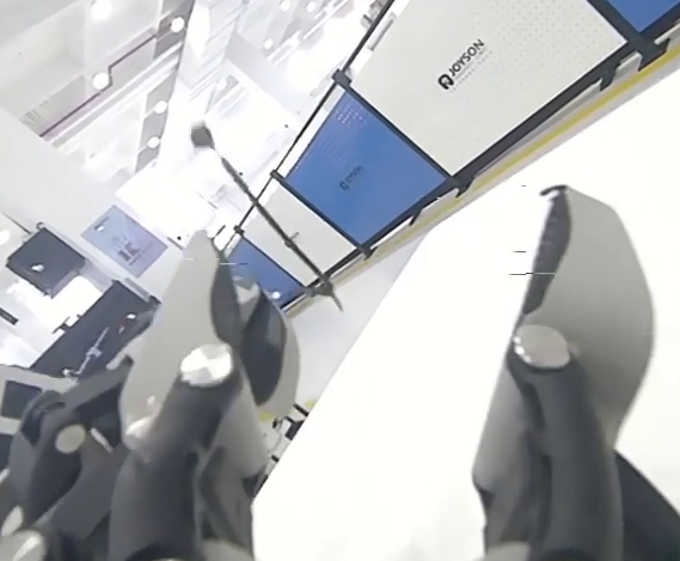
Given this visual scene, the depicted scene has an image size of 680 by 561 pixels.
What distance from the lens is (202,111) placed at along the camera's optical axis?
8.216 m

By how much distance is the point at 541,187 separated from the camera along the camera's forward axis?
0.524 m

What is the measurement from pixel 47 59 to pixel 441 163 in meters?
6.789

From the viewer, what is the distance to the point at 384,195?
3796mm

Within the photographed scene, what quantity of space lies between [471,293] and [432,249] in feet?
0.725

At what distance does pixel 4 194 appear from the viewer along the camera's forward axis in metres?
5.581

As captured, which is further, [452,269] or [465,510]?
[452,269]

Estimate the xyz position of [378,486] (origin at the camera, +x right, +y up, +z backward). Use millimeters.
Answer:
(33, -149, -408)

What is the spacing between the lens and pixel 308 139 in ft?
12.353

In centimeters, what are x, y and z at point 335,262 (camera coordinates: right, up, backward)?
(1.8, 18.4, -477.2)

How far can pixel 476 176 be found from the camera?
3220mm

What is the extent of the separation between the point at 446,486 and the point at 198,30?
8929mm

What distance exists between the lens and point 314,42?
27.009 ft

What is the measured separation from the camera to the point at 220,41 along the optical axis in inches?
322.35

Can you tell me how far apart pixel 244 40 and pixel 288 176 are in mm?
4911

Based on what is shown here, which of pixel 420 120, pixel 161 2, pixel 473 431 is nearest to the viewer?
pixel 473 431

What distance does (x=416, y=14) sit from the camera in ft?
8.610

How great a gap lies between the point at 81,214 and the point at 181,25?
4.334m

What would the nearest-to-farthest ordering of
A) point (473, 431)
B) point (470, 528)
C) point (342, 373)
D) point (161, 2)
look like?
point (470, 528) < point (473, 431) < point (342, 373) < point (161, 2)

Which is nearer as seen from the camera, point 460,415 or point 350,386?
point 460,415

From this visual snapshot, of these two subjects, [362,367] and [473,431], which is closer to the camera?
[473,431]

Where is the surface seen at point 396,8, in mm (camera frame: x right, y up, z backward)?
(315, 1406, -2660)

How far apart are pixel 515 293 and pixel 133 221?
5.994 meters
